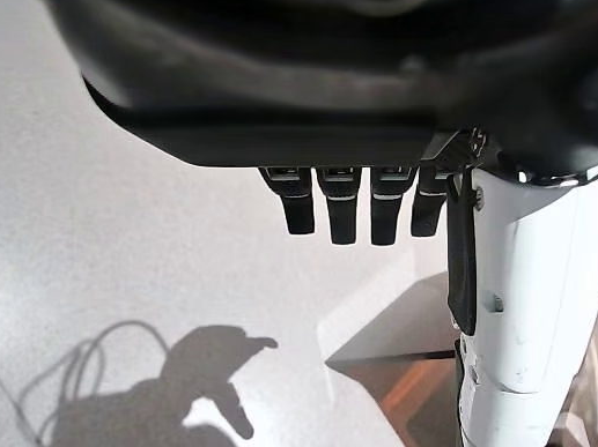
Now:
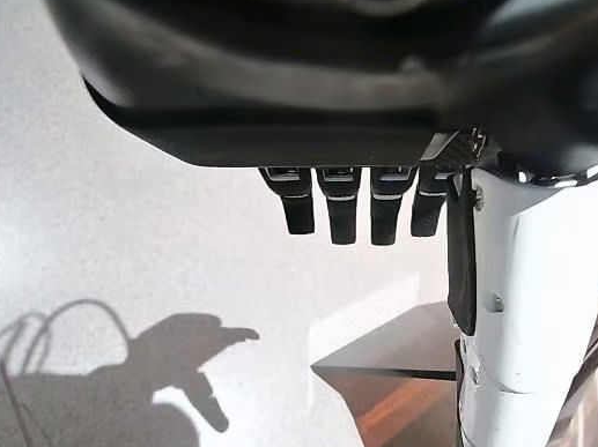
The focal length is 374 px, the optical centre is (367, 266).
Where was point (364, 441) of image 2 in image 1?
[391, 421]
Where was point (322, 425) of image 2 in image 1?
[347, 415]
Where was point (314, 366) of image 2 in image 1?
[328, 362]
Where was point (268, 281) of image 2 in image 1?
[267, 288]
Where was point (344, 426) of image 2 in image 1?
[368, 411]
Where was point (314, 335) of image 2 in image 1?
[322, 331]
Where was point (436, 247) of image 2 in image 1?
hidden
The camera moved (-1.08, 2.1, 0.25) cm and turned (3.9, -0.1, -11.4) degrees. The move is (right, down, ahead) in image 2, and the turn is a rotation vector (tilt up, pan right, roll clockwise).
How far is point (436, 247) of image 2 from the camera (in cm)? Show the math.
Match in image 1: hidden, so can't triangulate
Depth ≈ 82.6 cm
